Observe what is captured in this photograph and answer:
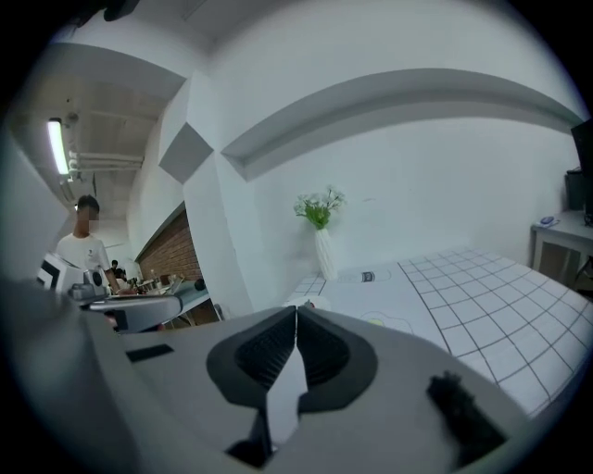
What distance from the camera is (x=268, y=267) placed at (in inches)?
30.30

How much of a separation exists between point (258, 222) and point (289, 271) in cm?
31.0

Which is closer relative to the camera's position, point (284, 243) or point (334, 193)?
point (334, 193)

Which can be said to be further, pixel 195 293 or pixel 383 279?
pixel 195 293

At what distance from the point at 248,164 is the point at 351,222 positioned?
621 millimetres

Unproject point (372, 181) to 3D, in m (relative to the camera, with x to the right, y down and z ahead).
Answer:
(0.295, -0.215, 0.494)

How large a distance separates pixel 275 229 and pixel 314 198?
0.315 m

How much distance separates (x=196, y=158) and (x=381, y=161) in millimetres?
877

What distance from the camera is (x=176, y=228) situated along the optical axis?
119.6cm

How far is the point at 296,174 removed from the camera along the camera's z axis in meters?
0.613

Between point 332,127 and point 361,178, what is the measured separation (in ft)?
0.863

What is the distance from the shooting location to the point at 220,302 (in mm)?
723

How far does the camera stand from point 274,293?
77.4 cm

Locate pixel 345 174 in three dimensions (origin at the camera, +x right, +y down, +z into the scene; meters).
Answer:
(0.193, -0.254, 0.531)

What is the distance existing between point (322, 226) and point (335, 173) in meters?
0.234

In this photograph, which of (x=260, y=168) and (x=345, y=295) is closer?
(x=345, y=295)

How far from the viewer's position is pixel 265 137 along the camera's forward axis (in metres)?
0.583

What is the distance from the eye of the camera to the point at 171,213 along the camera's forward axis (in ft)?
3.154

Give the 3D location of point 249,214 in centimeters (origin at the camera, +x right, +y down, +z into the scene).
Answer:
(-25.8, -11.8, 72.3)

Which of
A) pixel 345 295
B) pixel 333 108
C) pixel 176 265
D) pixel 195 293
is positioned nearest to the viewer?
pixel 345 295

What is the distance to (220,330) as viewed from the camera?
62mm

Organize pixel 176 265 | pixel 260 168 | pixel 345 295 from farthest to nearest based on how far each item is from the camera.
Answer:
pixel 176 265, pixel 260 168, pixel 345 295

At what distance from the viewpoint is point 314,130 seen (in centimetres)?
53.9
